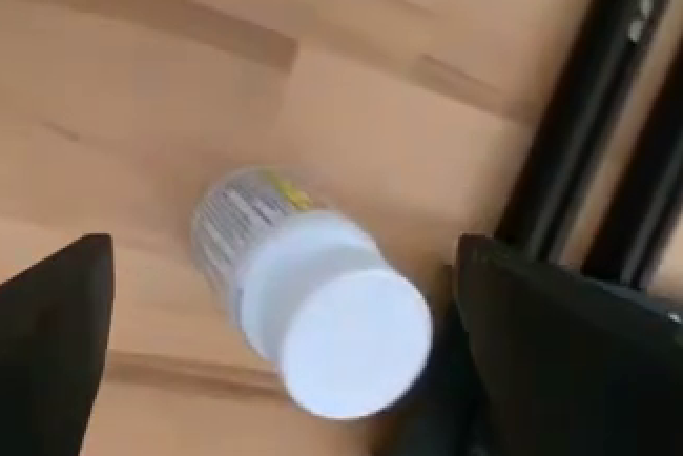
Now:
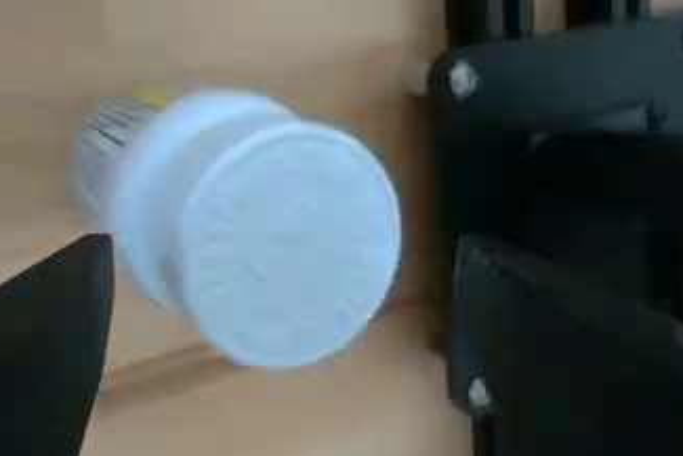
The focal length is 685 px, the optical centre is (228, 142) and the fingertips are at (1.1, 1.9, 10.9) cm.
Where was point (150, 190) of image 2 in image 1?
[282, 261]
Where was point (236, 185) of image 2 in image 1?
[344, 289]
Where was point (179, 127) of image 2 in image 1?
[313, 235]
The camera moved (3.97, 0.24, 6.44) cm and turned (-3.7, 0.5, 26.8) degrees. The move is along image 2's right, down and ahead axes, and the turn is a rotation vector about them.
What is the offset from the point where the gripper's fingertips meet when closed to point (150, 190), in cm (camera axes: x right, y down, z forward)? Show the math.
In image 1: (282, 261)
Lens distortion: small
Corrected for the turn = (282, 261) rotated by (3.7, -0.5, -26.8) degrees = (313, 182)
Parallax in x = 313 - 150 = 163 px
Pixels from centre = 313 - 228 = 85 px
Depth = (focal length * move right - pixels from centre * move ahead) / parallax = (685 * 3.97 - 85 * 6.44) / 163 = (2719.45 - 547.4) / 163 = 2172.05 / 163 = 13.3 cm
Right of the camera = (x - centre x) * depth / focal length = (150 - 228) * 13.3 / 685 = -1.5 cm
Down from the camera = (y - centre y) * depth / focal length = (190 - 142) * 13.3 / 685 = 0.9 cm
Offset = (right, down, depth) - fingertips = (-1.5, 0.9, 13.3) - (1.1, 1.9, 10.9) = (-2.6, -1.0, 2.4) cm
Between the fingers? no
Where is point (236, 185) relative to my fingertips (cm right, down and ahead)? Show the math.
In image 1: (344, 289)
Lens distortion: small
Corrected for the turn = (344, 289) rotated by (3.7, -0.5, -26.8) degrees = (380, 179)
Parallax in x = 380 - 236 = 144 px
Pixels from centre = 380 - 228 = 152 px
Depth = (focal length * move right - pixels from centre * move ahead) / parallax = (685 * 3.97 - 152 * 6.44) / 144 = (2719.45 - 978.88) / 144 = 1740.57 / 144 = 12.1 cm
Right of the camera = (x - centre x) * depth / focal length = (236 - 228) * 12.1 / 685 = 0.1 cm
Down from the camera = (y - centre y) * depth / focal length = (185 - 142) * 12.1 / 685 = 0.8 cm
Offset = (right, down, depth) - fingertips = (0.1, 0.8, 12.1) - (1.1, 1.9, 10.9) = (-1.0, -1.1, 1.2) cm
Between the fingers? maybe
